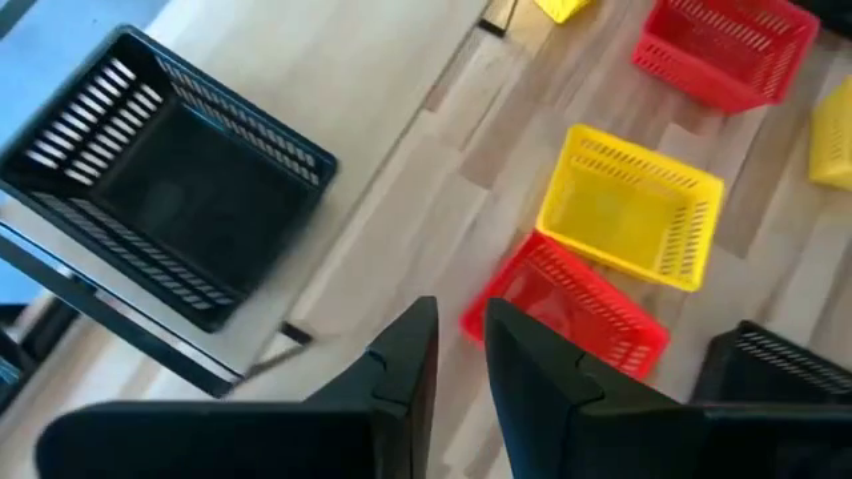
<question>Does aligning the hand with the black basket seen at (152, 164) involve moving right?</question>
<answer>Nope.</answer>
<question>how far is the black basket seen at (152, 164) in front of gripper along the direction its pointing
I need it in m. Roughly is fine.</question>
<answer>0.19 meters.</answer>
